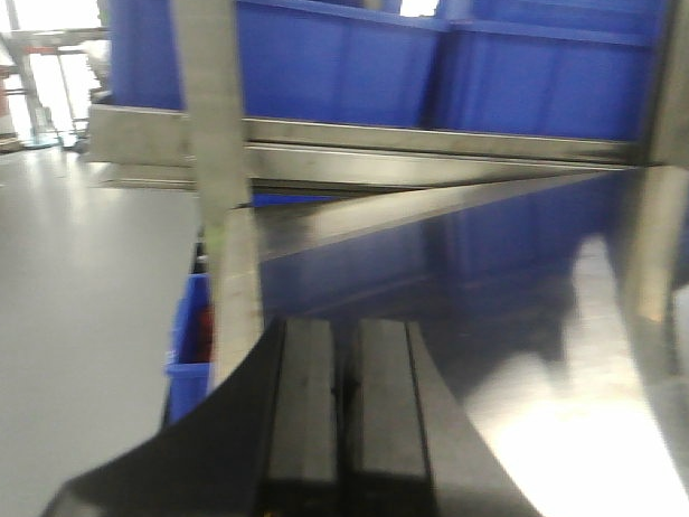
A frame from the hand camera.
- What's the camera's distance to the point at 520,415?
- 0.313 metres from the camera.
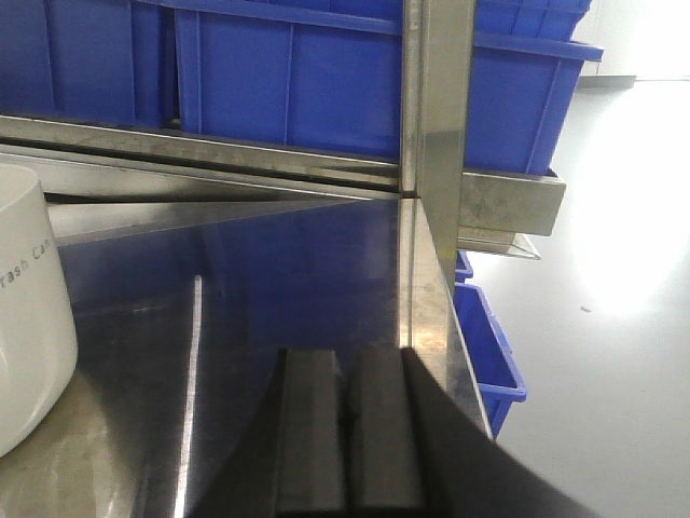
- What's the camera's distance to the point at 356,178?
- 0.596 metres from the camera.
